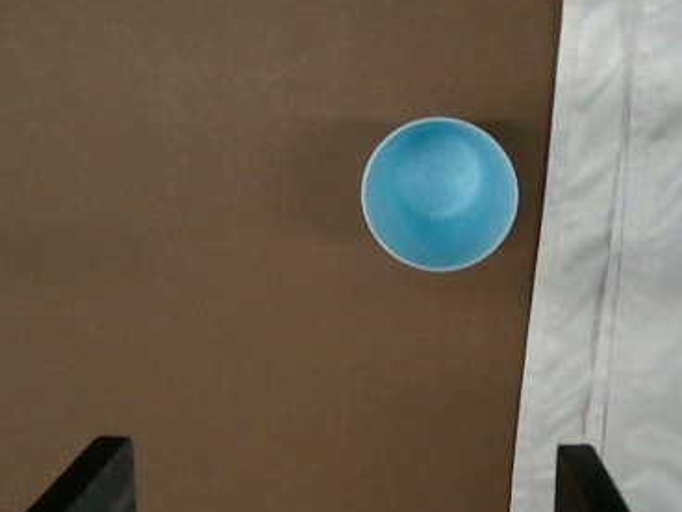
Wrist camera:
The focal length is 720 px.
To aim at the blue cup @ x=442, y=182, where should the TCP go, across and up or down? Answer in centimeters. Digits only. Use signs: + is right and up.
Answer:
4.0, 5.2
Measured only along the gripper's pointing direction, how far away from the fingertips is the blue cup @ x=442, y=182? Answer in centimeters. Digits only.
Answer:
27.4
